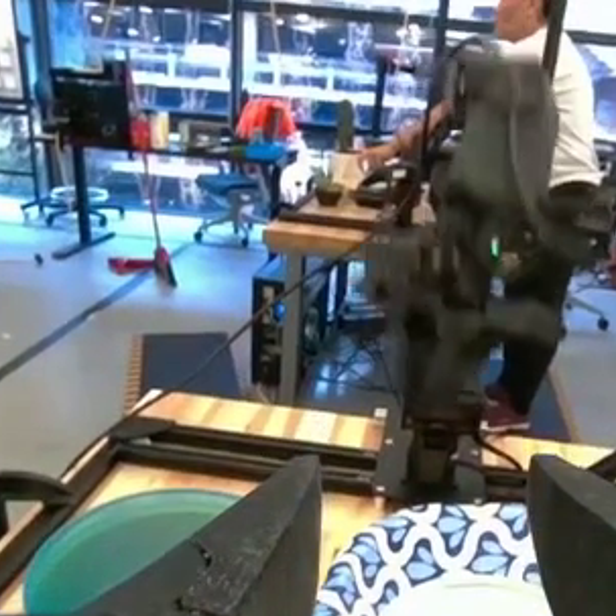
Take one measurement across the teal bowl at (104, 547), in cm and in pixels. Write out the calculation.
True size ≈ 9.7 cm
Edges: (25, 596), (194, 490)
Size in the image = √((194 − 25)² + (596 − 490)²) = 199 px
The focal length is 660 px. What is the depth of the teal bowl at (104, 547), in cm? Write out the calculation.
Depth = focal length × true size ÷ size in the image = 660 × 9.7 ÷ 199 = 32.2 cm
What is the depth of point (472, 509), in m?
0.370
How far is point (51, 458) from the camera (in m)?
2.350
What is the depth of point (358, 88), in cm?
477.6
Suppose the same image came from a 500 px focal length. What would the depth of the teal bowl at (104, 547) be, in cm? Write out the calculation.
Depth = focal length × true size ÷ size in the image = 500 × 9.7 ÷ 199 = 24.4 cm
